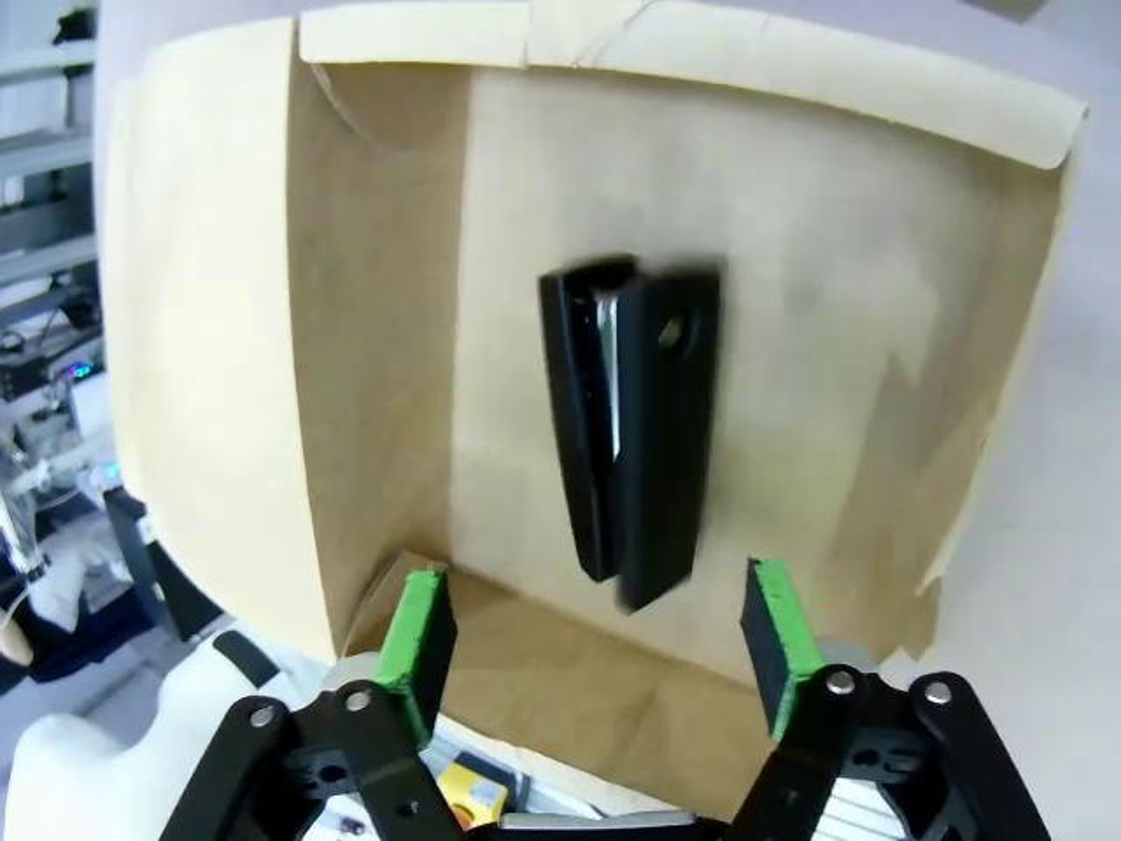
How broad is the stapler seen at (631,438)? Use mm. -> 53 mm
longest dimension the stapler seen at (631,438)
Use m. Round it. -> 0.13 m
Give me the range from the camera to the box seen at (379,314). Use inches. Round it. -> 8 in
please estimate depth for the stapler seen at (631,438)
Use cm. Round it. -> 20 cm
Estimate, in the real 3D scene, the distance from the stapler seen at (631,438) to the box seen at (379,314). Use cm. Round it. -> 10 cm
